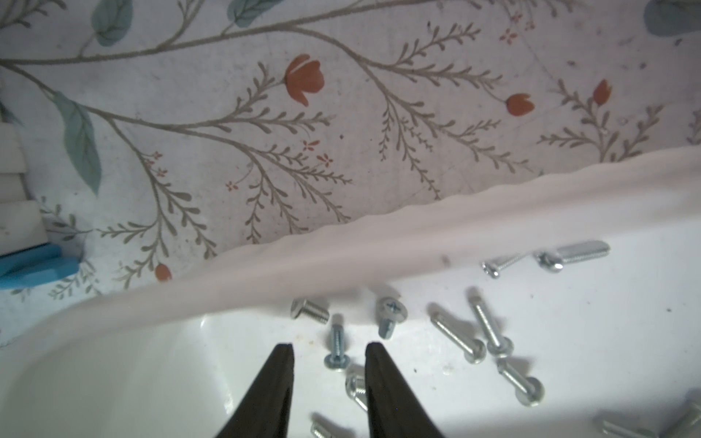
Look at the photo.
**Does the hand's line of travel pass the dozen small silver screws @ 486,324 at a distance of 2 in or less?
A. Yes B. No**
B. No

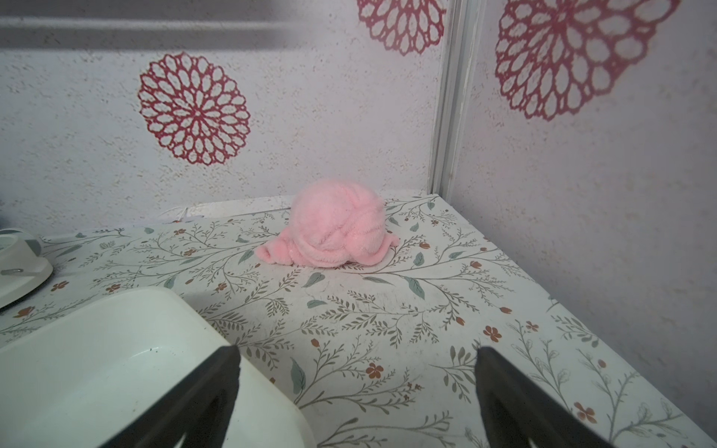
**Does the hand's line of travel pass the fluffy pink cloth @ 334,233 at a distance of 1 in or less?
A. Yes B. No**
B. No

